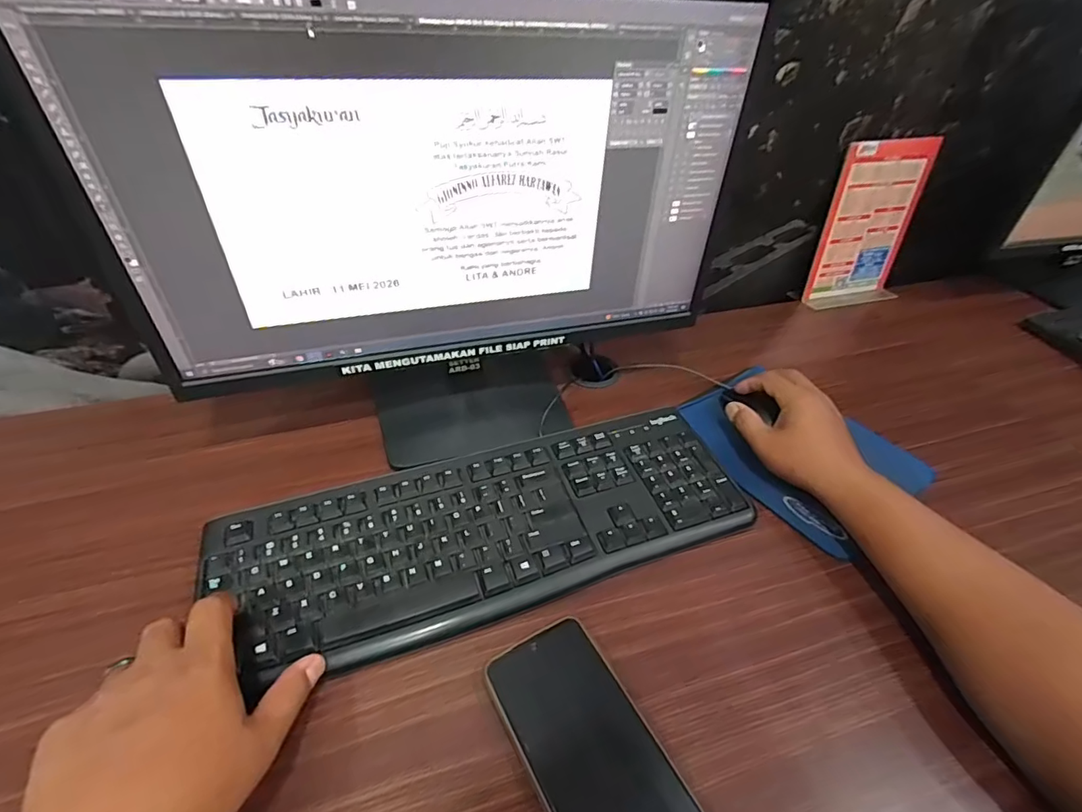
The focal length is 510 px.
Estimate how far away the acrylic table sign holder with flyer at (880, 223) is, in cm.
70.9
